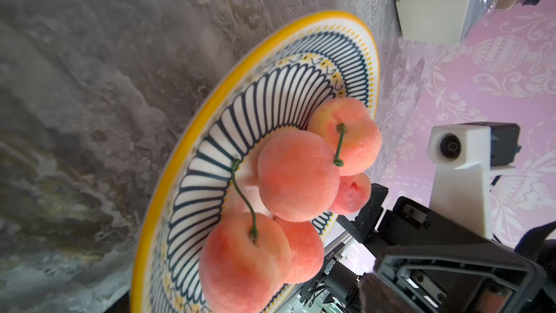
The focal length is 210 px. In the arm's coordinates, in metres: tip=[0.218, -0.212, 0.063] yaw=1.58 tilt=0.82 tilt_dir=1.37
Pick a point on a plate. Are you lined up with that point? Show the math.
Plate: pixel (315, 63)
Going straight down, the gripper lands at: (254, 278)
Gap right in the image ~ 0.080 m
Gap up in the image ~ 0.071 m
Image right, in the arm's axes = (cos(yaw), sin(yaw)) = (cos(1.58), sin(1.58)) = (-0.009, 1.000)
Image up, in the arm's axes = (-sin(yaw), cos(yaw)) = (-1.000, -0.009)
Move = gap right * image right + gap up * image up = 0.080 * (-0.009, 1.000) + 0.071 * (-1.000, -0.009) = (-0.072, 0.079) m
New position = tip + move = (0.218, -0.212) + (-0.072, 0.079) = (0.146, -0.133) m
Distance to move = sqrt((-0.072)**2 + 0.079**2) = 0.107 m
Lined up (within 0.02 m)? 0.107 >= 0.02, so no
